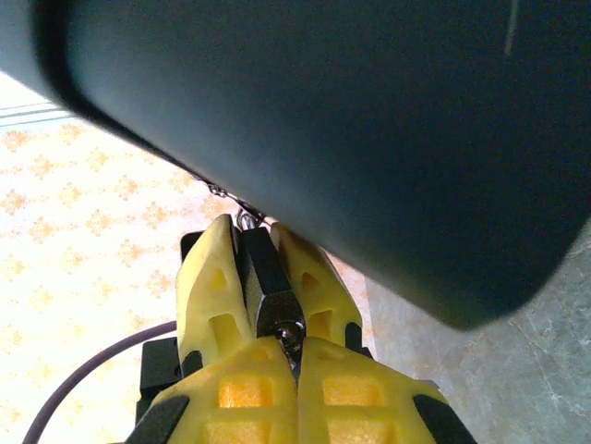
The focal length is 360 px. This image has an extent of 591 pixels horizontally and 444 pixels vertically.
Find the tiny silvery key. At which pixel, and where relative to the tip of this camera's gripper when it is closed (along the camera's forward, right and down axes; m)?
(293, 336), offset (-0.004, -0.002, -0.006)

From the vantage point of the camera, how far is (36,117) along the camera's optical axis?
77.4 cm

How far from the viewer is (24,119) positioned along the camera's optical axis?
2.533 ft

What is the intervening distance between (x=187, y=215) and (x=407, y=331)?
1.713ft

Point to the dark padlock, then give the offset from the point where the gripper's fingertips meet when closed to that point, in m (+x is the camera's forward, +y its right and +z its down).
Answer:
[266, 278], offset (-0.005, -0.008, -0.021)

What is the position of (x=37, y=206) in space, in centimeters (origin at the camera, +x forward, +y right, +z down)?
(75.6, -55.4, -2.6)

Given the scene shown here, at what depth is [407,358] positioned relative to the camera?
0.40 meters

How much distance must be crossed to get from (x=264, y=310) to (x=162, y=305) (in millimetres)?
706

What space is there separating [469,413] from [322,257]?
21.9cm

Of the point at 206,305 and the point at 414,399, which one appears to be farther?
the point at 206,305

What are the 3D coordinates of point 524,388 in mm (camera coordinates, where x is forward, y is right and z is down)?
(180, 113, 85)

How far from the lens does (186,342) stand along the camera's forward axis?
9.8 cm

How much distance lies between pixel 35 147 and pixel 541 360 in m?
0.94

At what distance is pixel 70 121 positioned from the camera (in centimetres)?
79.0

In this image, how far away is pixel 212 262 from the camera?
3.86 inches

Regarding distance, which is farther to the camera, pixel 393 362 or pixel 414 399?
pixel 393 362

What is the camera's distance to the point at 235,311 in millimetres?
99

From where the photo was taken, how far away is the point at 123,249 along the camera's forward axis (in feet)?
2.44
